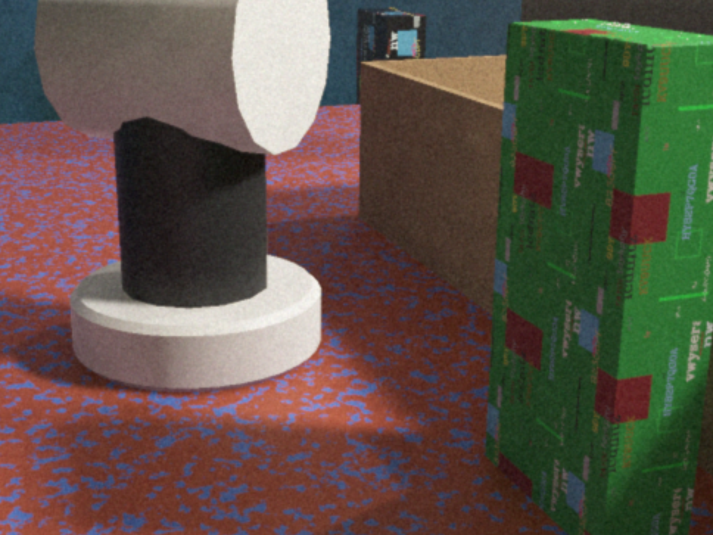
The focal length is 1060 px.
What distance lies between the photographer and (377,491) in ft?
1.41

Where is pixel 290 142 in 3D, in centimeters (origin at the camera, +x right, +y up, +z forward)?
(-3.3, 6.2, 52.5)

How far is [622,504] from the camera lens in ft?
1.24

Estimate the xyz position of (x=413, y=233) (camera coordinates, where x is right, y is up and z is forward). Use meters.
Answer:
(0.038, 0.023, 0.728)

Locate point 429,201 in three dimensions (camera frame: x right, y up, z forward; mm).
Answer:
(47, 43, 697)

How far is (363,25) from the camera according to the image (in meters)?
1.70

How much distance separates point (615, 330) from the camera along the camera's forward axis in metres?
0.36

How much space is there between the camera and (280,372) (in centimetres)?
53.1

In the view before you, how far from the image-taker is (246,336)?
20.18 inches

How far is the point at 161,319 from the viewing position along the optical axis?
514 mm

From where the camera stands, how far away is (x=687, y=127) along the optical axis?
0.34 metres

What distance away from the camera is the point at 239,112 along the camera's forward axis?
47.5 cm
